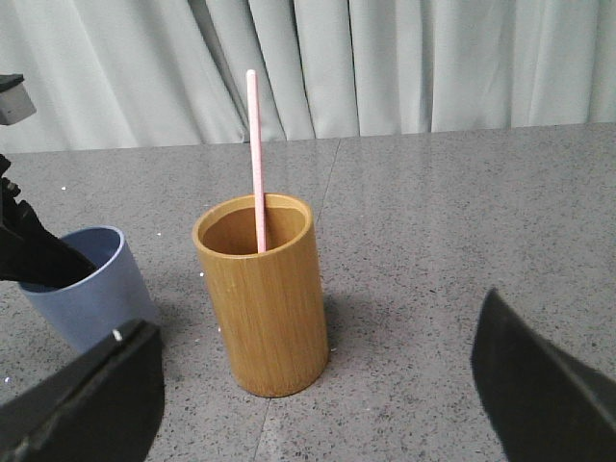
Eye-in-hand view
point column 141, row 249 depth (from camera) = 551 millimeters.
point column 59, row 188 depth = 725 millimeters.
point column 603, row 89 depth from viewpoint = 660 millimeters.
